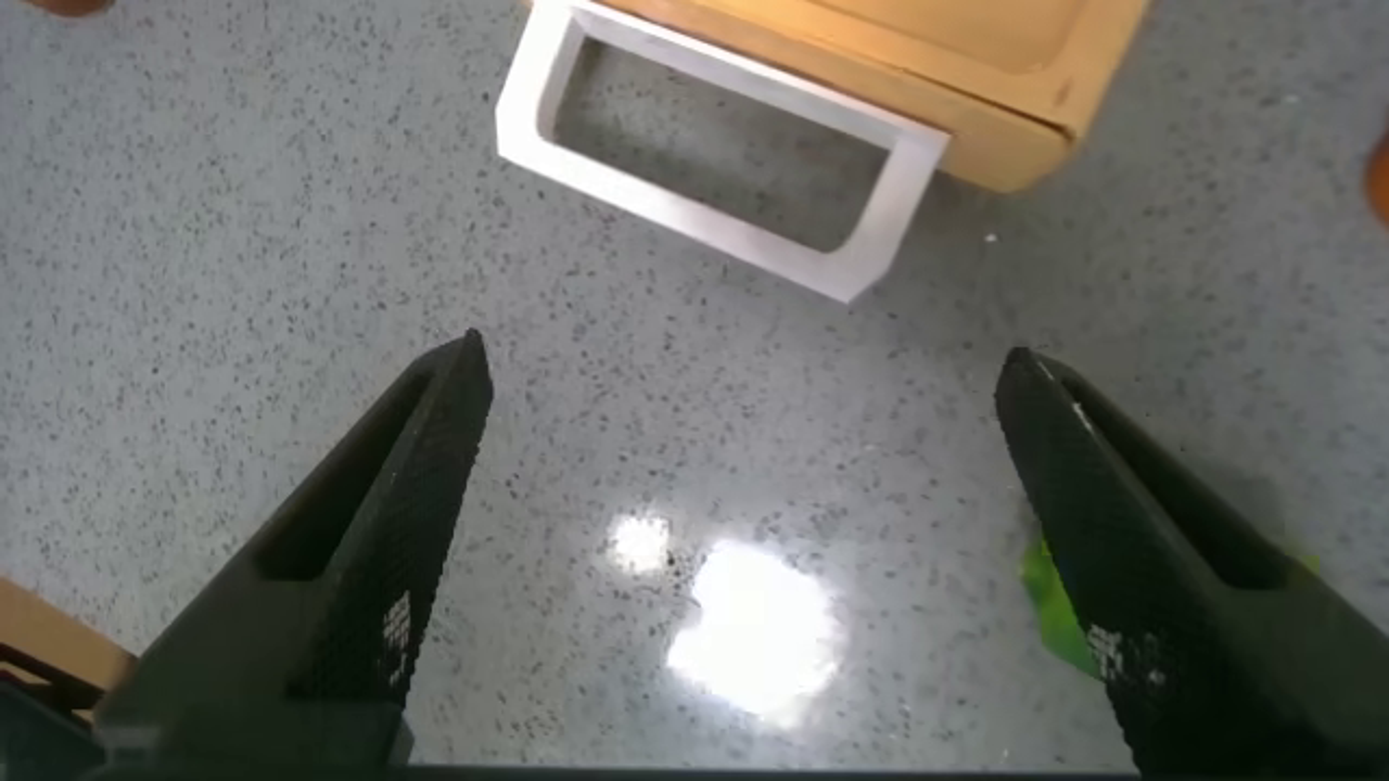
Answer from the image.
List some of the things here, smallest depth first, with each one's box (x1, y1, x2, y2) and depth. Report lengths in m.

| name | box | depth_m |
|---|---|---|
| brown object | [599, 0, 1146, 191] | 0.177 |
| green object | [1020, 538, 1100, 679] | 0.216 |
| brown object | [1367, 135, 1389, 226] | 0.224 |
| white rectangular frame | [495, 0, 951, 304] | 0.242 |

